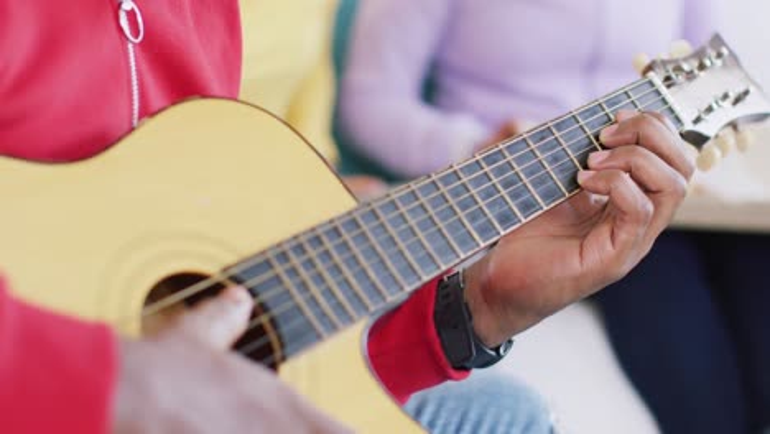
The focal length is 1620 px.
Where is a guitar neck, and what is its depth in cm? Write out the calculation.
Pixel: (430, 224)
Edge pixels: (269, 309), (663, 96)
Apparent size = √((663 - 269)² + (309 - 96)²) = 448 px
True size ≈ 35.2 cm
Depth = focal length · true size / apparent size = 1620 · 35.2 / 448 = 127.3 cm
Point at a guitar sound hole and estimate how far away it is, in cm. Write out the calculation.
Pixel: (193, 300)
Edge pixels: (150, 291), (278, 346)
Apparent size = √((278 - 150)² + (346 - 291)²) = 139 px
True size ≈ 10.4 cm
Depth = focal length · true size / apparent size = 1620 · 10.4 / 139 = 121.2 cm
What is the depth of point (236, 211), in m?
1.23
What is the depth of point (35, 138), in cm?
131.8
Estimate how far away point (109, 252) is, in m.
1.18
